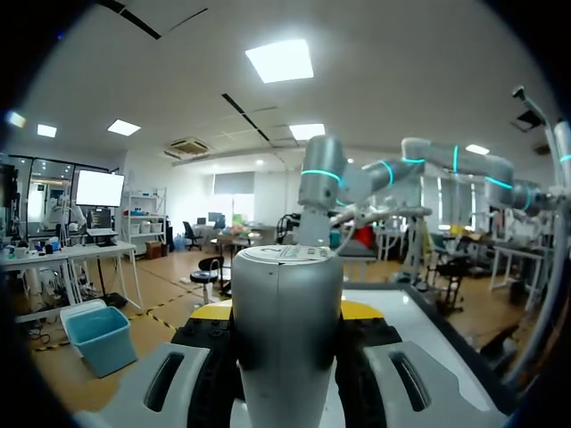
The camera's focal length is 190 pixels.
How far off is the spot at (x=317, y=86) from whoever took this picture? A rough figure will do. About 1.87 metres.
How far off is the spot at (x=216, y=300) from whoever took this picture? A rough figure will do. About 2.04 metres.
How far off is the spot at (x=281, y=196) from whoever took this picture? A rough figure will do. About 4.97 metres.
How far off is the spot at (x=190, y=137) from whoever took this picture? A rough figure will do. About 3.18 metres.
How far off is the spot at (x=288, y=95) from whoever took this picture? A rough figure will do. About 2.10 metres.
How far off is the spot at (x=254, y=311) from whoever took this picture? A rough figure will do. About 0.07 metres.
